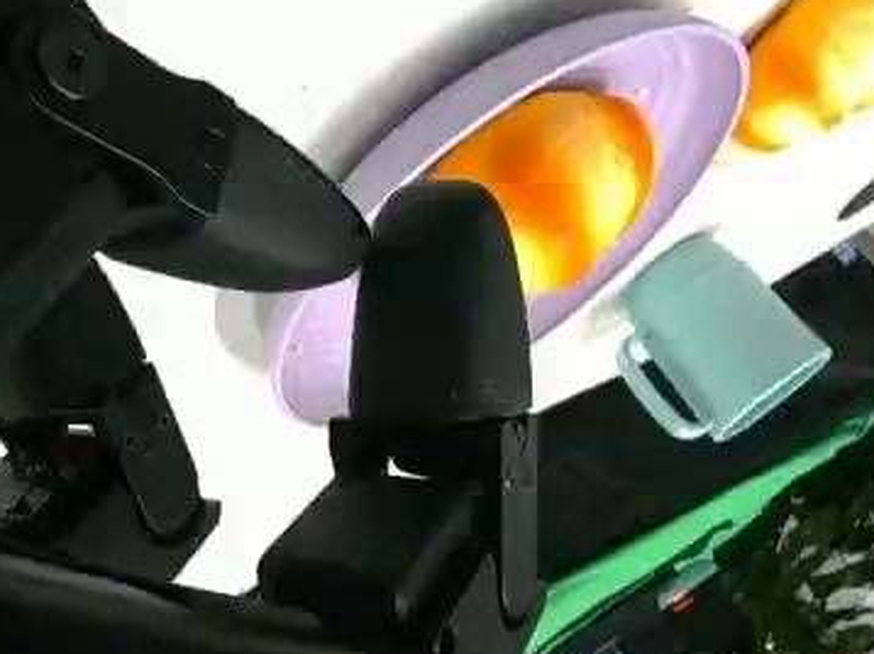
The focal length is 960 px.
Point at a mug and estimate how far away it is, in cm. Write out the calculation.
Pixel: (723, 337)
Opposite edges: (645, 405), (766, 284)
Size in pixels = √((766 − 645)² + (405 − 284)²) = 171 px
True size ≈ 9.5 cm
Depth = focal length × true size / size in pixels = 960 × 9.5 / 171 = 53.3 cm
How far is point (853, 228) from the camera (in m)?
0.750
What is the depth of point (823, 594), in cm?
413.6
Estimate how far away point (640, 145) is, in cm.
29.6
